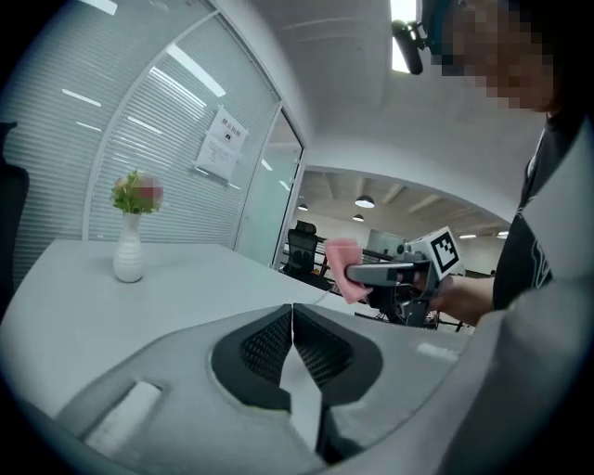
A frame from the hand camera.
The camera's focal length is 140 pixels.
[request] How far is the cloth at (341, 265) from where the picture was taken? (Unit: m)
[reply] about 0.214 meters
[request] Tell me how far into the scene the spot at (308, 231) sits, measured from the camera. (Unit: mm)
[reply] about 2115 millimeters
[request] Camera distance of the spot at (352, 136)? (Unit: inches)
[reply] about 82.0 inches
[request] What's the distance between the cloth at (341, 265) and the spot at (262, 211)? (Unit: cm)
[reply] about 163.4 centimeters
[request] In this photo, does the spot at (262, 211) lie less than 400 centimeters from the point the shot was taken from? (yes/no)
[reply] yes
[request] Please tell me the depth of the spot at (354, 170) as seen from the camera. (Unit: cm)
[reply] about 202.9 centimeters
